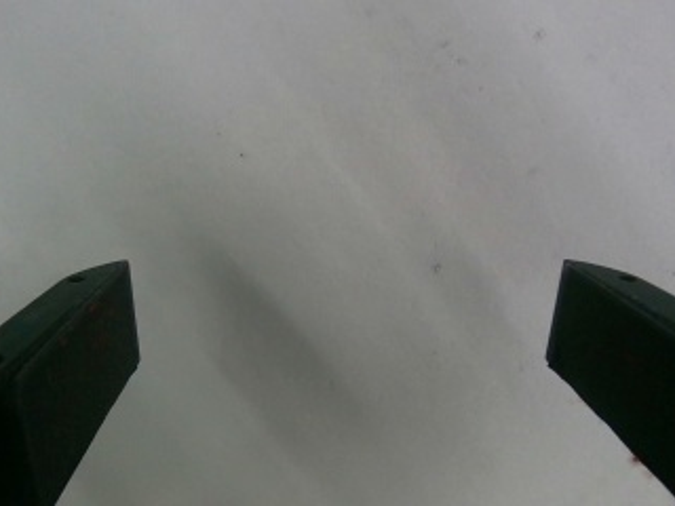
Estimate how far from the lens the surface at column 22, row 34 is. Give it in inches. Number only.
4.4

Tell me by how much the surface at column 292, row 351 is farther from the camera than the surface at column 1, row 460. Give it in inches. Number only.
2.7

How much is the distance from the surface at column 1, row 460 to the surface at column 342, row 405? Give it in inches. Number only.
3.3

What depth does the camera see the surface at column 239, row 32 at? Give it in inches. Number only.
4.5

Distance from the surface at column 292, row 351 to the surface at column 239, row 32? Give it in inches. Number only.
3.3

